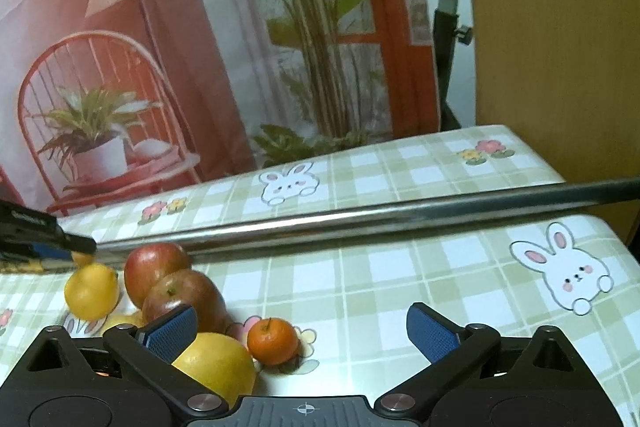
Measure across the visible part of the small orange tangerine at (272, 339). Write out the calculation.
Real size ≈ 3.5 cm
Endpoints: (260, 319), (286, 363)
Size in the image = √((286 − 260)² + (363 − 319)²) = 51 px
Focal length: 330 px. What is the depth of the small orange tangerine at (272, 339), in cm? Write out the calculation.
Distance = focal length × real size / size in the image = 330 × 3.5 / 51 = 22.6 cm
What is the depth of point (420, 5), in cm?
46.6
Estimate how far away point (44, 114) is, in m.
0.523
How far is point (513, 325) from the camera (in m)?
0.191
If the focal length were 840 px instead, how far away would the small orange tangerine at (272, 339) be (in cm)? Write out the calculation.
Distance = focal length × real size / size in the image = 840 × 3.5 / 51 = 57.6 cm
